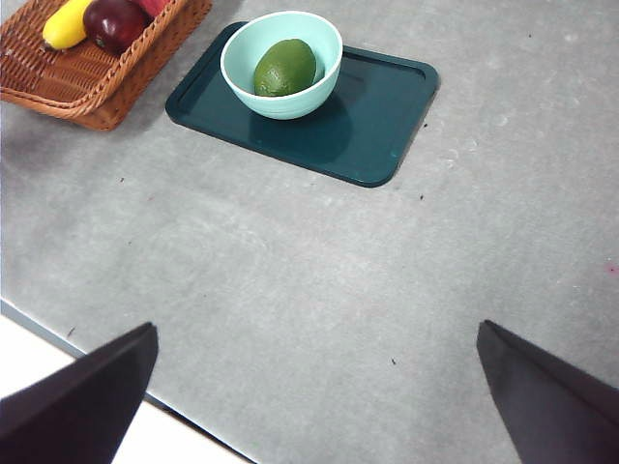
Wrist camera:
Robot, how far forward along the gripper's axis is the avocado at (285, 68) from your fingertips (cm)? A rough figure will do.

33 centimetres

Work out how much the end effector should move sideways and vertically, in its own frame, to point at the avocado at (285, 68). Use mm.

Left: 30 millimetres, up: 66 millimetres

